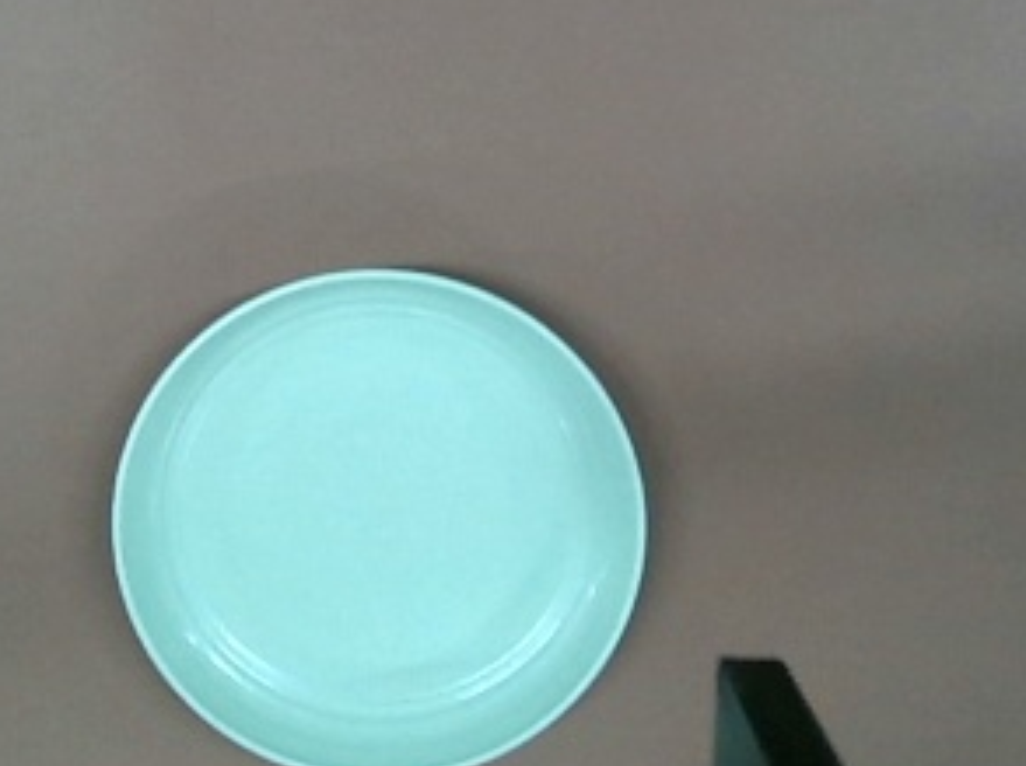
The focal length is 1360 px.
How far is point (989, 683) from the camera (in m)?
0.532
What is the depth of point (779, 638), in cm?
53.1
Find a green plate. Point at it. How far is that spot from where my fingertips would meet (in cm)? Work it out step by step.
Where the fingertips would meet: at (329, 687), depth ~ 16.4 cm
Green plate: at (376, 487), depth ~ 52.2 cm
Ahead = object depth - fingertip depth = 52.2 - 16.4 = 35.8 cm
Right of the fingertips ~ -0.5 cm
Down from the fingertips ~ 5.3 cm
Straight-line distance = sqrt(ahead**2 + right**2 + down**2) = sqrt(35.8**2 + (-0.5)**2 + 5.3**2) = 36.2 cm
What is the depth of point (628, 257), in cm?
51.5
